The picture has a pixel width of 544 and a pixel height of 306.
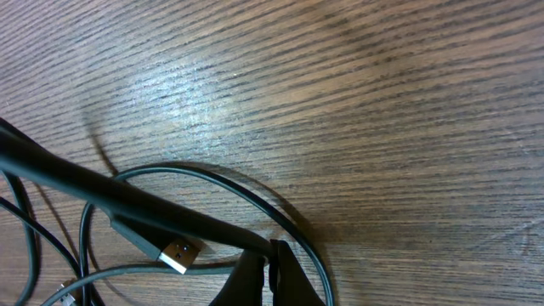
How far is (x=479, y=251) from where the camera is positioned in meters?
0.084

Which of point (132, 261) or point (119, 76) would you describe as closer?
point (119, 76)

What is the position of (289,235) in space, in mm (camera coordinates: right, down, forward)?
(8, 32, 105)

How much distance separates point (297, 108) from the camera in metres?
0.093

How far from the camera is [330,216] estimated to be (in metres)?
0.098

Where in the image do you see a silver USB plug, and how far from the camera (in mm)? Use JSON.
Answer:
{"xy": [181, 254], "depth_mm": 112}

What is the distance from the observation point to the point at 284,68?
9.1 centimetres

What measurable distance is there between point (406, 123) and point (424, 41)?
2.3 cm

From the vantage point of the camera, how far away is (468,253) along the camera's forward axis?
0.085 m

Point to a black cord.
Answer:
(146,236)

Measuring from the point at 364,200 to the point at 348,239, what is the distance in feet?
0.053

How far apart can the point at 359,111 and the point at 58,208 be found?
0.531ft

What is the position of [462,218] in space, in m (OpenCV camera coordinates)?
(0.059, 0.020, 0.084)

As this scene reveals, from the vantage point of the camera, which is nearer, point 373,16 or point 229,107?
point 373,16

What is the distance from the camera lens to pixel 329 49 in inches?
3.35

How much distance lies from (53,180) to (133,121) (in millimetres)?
76

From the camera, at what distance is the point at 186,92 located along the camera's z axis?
0.105 meters

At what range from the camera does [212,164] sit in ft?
0.357

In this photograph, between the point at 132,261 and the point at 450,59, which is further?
the point at 132,261
